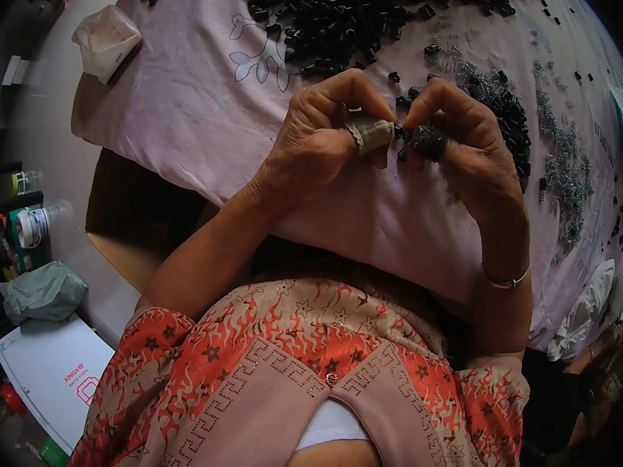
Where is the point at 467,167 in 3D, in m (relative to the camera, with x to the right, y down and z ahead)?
(0.104, -0.043, 0.130)

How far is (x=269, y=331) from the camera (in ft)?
0.62

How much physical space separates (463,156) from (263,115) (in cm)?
18.1

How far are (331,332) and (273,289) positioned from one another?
0.208 ft

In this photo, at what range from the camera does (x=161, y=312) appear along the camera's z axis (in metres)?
0.18

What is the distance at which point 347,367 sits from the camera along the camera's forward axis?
0.539ft

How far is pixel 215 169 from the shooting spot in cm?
22.8

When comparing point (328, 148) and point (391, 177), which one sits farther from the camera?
point (391, 177)

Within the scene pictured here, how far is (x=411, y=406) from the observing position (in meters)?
0.14

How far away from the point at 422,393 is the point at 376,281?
137 millimetres

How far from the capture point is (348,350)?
0.553ft

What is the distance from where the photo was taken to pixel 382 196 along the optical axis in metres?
0.22

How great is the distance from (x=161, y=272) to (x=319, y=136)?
0.686ft

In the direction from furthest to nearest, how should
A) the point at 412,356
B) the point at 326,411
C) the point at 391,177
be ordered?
the point at 391,177 > the point at 412,356 > the point at 326,411

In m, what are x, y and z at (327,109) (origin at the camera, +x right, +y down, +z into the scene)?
(0.012, -0.086, 0.151)

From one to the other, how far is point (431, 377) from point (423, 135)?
194 millimetres

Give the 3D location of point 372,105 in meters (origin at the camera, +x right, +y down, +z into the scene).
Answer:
(0.043, -0.088, 0.144)

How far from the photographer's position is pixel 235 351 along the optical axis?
159 mm

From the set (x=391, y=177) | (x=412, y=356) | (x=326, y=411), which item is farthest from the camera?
(x=391, y=177)

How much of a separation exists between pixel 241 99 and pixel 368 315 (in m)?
0.25

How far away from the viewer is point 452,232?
0.22m
